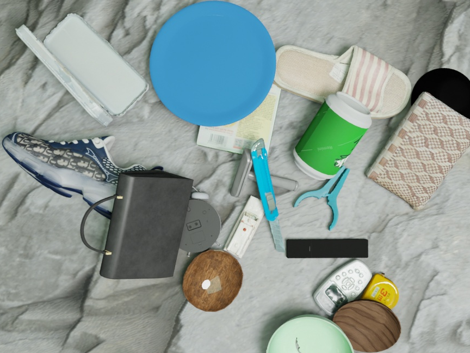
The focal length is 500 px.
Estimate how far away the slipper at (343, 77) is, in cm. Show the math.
Opposite edges: (275, 56), (410, 95)
Actual span across the line of sight ≈ 25.1 cm
Apparent span = √((410 − 275)² + (95 − 56)²) = 141 px
Depth = focal length × actual span / apparent span = 500 × 25.1 / 141 = 89.0 cm
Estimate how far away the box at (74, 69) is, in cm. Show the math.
Opposite edges: (20, 26), (110, 122)
Actual span across the line of sight ≈ 23.2 cm
Apparent span = √((110 − 20)² + (122 − 26)²) = 132 px
Depth = focal length × actual span / apparent span = 500 × 23.2 / 132 = 87.9 cm
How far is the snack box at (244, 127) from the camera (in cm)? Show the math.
Opposite edges: (196, 142), (280, 93)
Actual span across the line of sight ≈ 17.8 cm
Apparent span = √((280 − 196)² + (142 − 93)²) = 97 px
Depth = focal length × actual span / apparent span = 500 × 17.8 / 97 = 91.8 cm
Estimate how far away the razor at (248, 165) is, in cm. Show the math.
Opposite edges: (231, 184), (298, 184)
Actual span across the line of sight ≈ 12.1 cm
Apparent span = 298 − 231 = 67 px
Depth = focal length × actual span / apparent span = 500 × 12.1 / 67 = 90.3 cm
